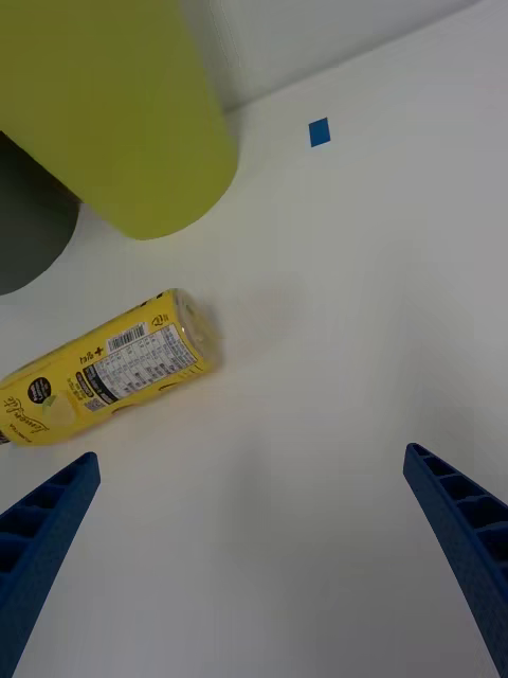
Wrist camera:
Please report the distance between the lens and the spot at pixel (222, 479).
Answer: 268 mm
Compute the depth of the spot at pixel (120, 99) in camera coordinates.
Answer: 297 mm
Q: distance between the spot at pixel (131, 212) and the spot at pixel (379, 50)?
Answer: 308 mm
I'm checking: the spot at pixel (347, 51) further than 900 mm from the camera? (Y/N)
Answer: N
